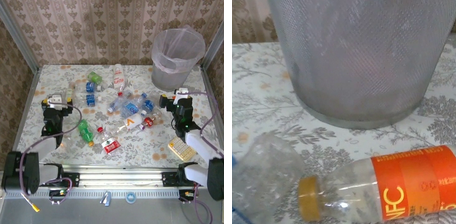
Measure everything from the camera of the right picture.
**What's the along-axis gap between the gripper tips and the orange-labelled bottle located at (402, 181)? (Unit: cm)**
9 cm

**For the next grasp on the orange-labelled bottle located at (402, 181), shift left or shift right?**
right

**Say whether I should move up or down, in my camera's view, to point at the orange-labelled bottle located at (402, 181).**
down

